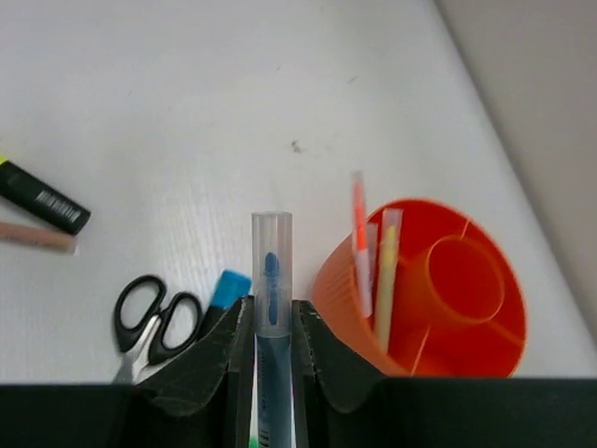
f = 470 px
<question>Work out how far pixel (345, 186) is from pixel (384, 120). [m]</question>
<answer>0.116 m</answer>
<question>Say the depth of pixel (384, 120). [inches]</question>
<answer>21.3 in</answer>
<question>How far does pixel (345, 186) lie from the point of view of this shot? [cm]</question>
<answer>47.3 cm</answer>
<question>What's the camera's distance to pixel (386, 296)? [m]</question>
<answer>0.320 m</answer>
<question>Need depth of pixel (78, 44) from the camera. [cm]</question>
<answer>43.0 cm</answer>
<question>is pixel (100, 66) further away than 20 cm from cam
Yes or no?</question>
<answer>Yes</answer>
